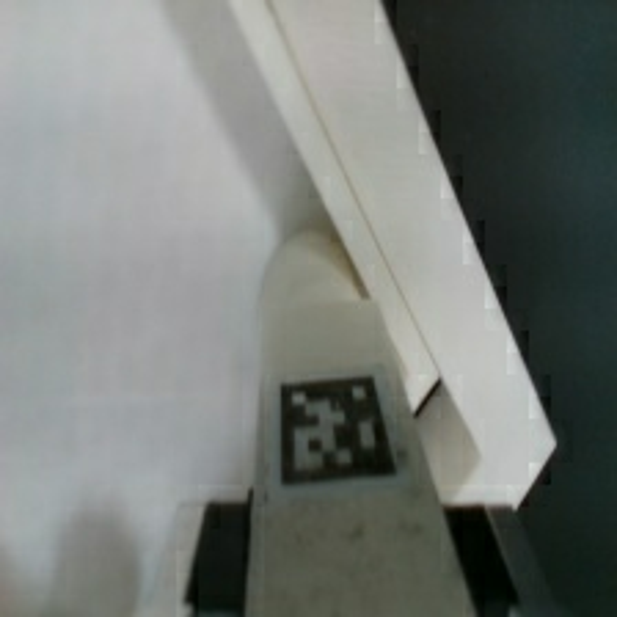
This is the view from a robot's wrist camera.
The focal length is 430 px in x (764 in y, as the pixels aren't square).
**From the camera, how far is pixel [480, 139]?**
approximately 14.7 cm

**From the camera, how far is pixel [252, 296]?**
approximately 14.0 cm

**From the camera, how far is pixel [384, 252]?**
approximately 11.7 cm

**From the camera, how far is pixel [254, 274]?**
approximately 13.9 cm

**From the camera, how far is pixel [566, 213]?**
approximately 15.9 cm

**From the camera, how far is pixel [532, 172]?**
approximately 15.3 cm

